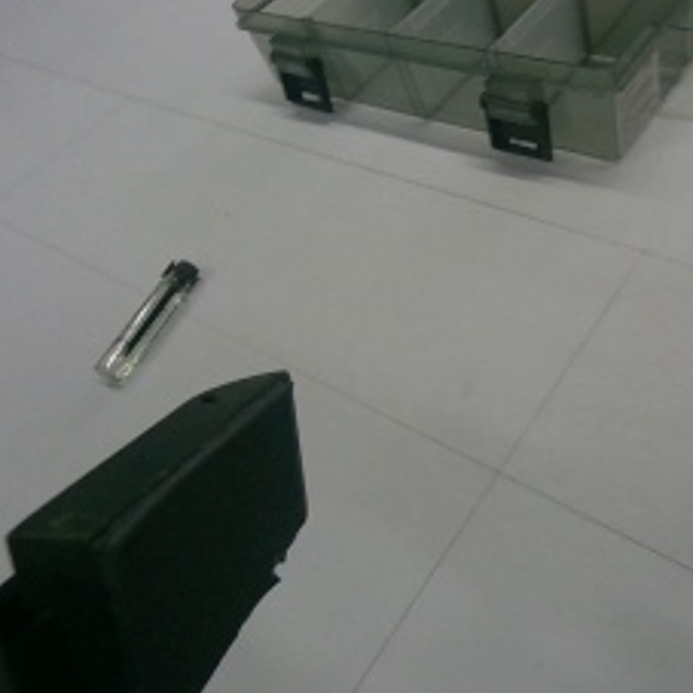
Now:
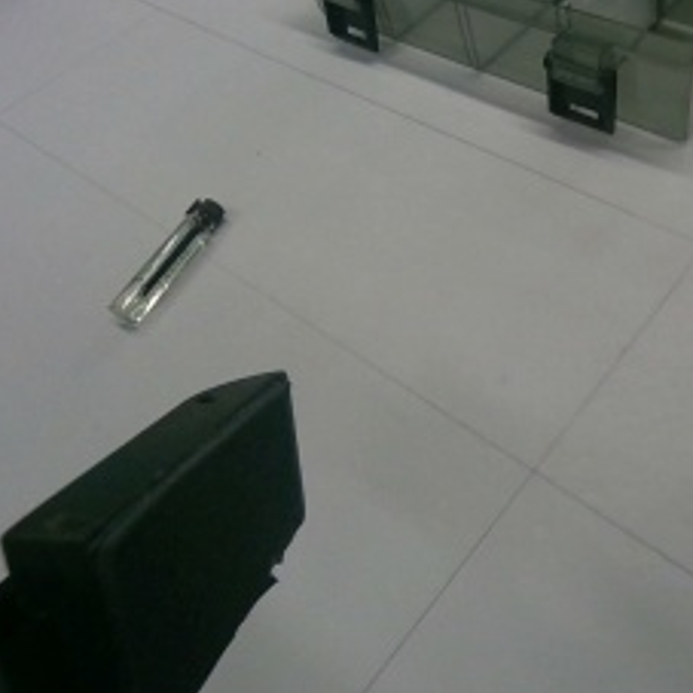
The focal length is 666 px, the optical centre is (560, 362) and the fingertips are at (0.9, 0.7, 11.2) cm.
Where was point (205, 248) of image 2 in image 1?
[182, 305]
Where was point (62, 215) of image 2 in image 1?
[48, 291]
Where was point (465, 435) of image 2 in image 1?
[432, 446]
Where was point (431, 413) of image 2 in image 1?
[399, 430]
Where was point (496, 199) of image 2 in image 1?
[449, 232]
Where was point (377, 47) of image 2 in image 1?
[331, 108]
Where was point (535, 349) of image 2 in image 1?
[493, 361]
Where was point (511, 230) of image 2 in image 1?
[464, 258]
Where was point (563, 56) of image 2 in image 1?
[496, 95]
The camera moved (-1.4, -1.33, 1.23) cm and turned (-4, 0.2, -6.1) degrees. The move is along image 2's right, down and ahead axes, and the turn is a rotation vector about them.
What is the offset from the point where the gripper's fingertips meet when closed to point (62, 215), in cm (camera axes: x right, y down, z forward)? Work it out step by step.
Same point in image 1: (48, 291)
Lens distortion: small
With the camera's turn undone = (48, 291) rotated by (4, -0.2, 6.1) degrees = (51, 188)
Shift in y = 188 − 215 = -27 px
Pixels from centre = 188 − 362 = -174 px
Depth = (focal length × move down − pixels from centre × move ahead) / shift = (666 × (-1.33) − (-174) × 1.23) / (-27) = (-885.78 − (-214.02)) / (-27) = -671.76 / (-27) = 24.9 cm
Right of the camera ≈ -18.8 cm
Down from the camera ≈ -5.6 cm
From the fingertips = (right, down, depth) − fingertips = (-18.8, -5.6, 24.9) − (0.9, 0.7, 11.2) = (-19.7, -6.3, 13.7) cm
Would closing now pinch that exact spot? no
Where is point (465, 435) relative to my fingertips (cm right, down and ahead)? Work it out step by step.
Same point in image 1: (432, 446)
Lens distortion: small
With the camera's turn undone = (432, 446) rotated by (4, -0.2, 6.1) degrees = (425, 385)
Shift in y = 385 − 435 = -50 px
Pixels from centre = 385 − 362 = 23 px
Depth = (focal length × move down − pixels from centre × move ahead) / shift = (666 × (-1.33) − 23 × 1.23) / (-50) = (-885.78 − 28.29) / (-50) = -914.07 / (-50) = 18.3 cm
Right of the camera = (x − centre x) × depth / focal length = (465 − 560) × 18.3 / 666 = -2.6 cm
Down from the camera = (y − centre y) × depth / focal length = (435 − 362) × 18.3 / 666 = 2.0 cm
From the fingertips = (right, down, depth) − fingertips = (-2.6, 2.0, 18.3) − (0.9, 0.7, 11.2) = (-3.5, 1.3, 7.1) cm
Would closing now pinch that exact spot? no
